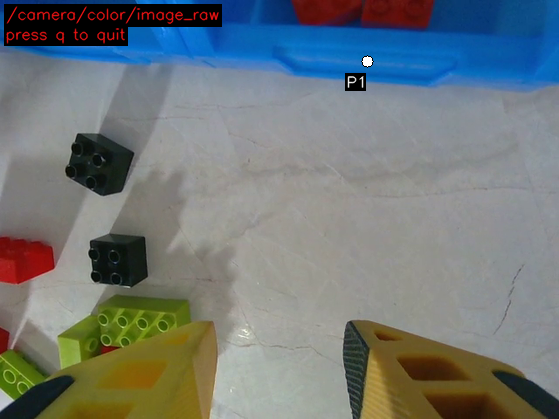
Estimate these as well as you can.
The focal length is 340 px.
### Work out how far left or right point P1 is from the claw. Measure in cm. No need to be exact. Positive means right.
4

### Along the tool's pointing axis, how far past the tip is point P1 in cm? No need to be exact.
9

